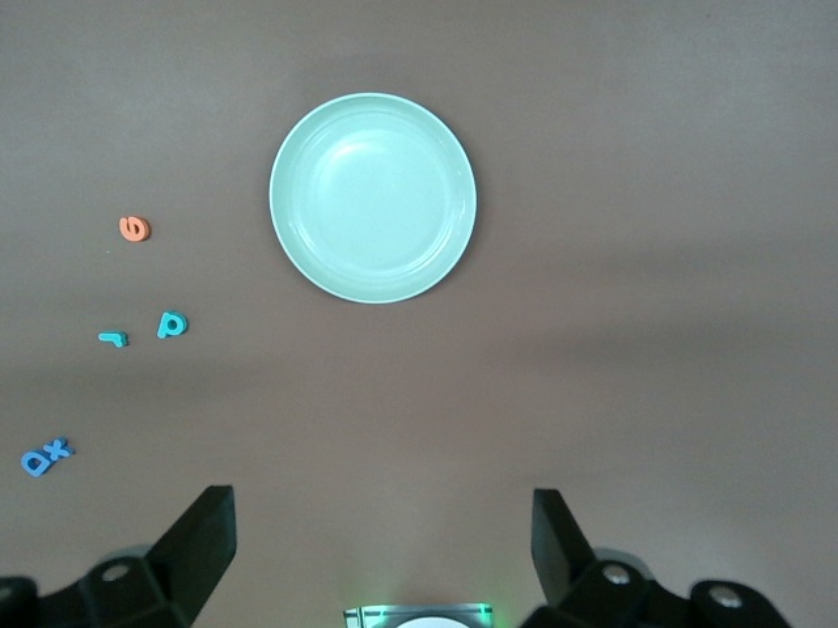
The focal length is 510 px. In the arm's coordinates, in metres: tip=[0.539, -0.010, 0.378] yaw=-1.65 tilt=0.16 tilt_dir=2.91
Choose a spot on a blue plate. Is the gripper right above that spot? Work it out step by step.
Blue plate: at (373, 195)
Where the gripper would land: (417, 275)
Gap right in the picture ≈ -0.041 m
Gap up in the picture ≈ 0.080 m
Picture right, in the arm's axes = (cos(yaw), sin(yaw)) = (cos(-1.65), sin(-1.65)) = (-0.079, -0.997)
Picture up, in the arm's axes = (-sin(yaw), cos(yaw)) = (0.997, -0.079)
Move = gap right × picture right + gap up × picture up = -0.041 × (-0.079, -0.997) + 0.080 × (0.997, -0.079) = (0.083, 0.035) m
Target = tip + move = (0.539, -0.010) + (0.083, 0.035) = (0.622, 0.025) m
Length of the move = √(0.083² + 0.035²) = 0.090 m
Lined up (within 0.02 m)? 0.090 ≥ 0.02, so no
